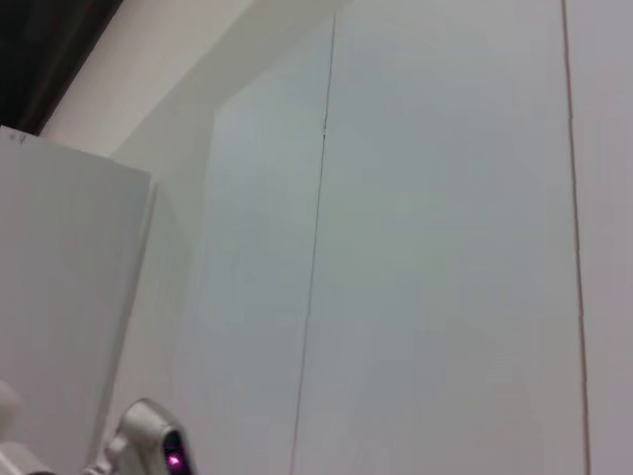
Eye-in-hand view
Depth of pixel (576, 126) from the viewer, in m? 0.458
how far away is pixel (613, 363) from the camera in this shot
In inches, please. 15.7
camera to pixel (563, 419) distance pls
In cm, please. 42.5
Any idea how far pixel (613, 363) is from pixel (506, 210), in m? 0.145
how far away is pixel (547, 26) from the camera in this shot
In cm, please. 49.9
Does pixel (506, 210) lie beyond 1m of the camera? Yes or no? no
